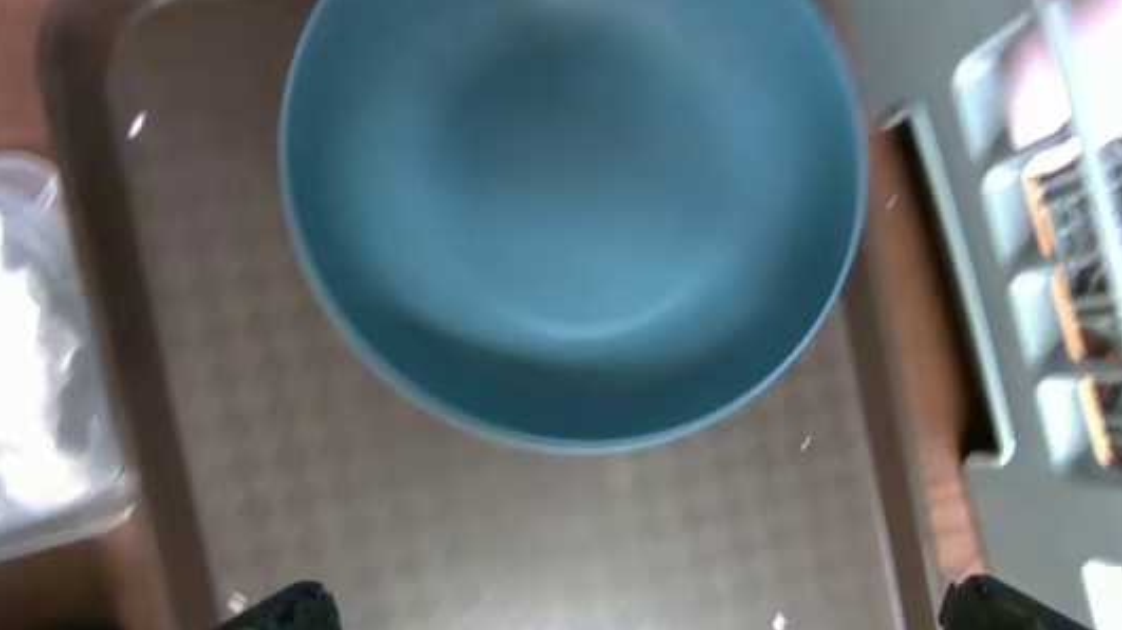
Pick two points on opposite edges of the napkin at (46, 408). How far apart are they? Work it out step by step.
True size ≈ 14.2 cm
Opposite edges: (46, 163), (46, 548)
Size in the image = 548 - 163 = 385 px
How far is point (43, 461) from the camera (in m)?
0.233
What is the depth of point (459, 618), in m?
0.277
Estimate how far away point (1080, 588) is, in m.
0.257
